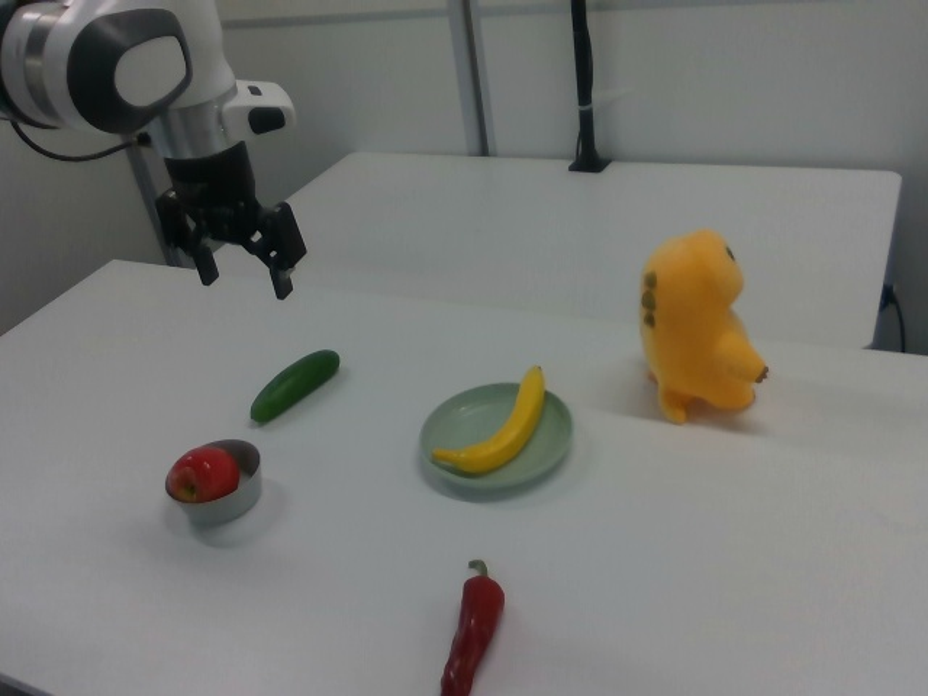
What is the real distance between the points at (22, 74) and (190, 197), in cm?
18.5
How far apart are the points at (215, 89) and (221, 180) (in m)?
0.084
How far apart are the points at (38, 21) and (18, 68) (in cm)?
3.9
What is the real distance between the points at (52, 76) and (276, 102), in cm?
19.9
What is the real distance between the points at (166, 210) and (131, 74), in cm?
23.0
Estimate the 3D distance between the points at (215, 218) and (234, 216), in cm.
2.4
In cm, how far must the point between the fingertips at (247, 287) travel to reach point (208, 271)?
4.6
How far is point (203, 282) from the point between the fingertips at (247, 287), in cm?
4.8
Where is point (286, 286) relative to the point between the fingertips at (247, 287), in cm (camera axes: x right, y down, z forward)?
4.8, 0.1, -3.4
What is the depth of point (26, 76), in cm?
65.8
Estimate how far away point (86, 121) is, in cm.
66.4
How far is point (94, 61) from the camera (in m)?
0.643
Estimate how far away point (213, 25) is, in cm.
74.1
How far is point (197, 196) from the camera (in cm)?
81.0
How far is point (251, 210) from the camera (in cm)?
84.4
